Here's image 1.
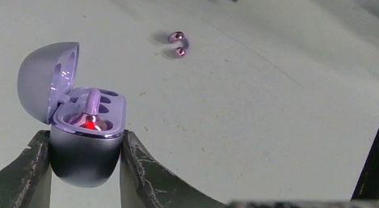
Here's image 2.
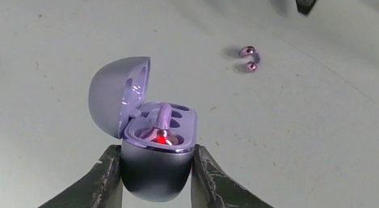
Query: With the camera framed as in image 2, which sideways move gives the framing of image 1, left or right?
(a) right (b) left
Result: (a) right
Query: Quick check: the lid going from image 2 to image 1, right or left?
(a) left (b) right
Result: (a) left
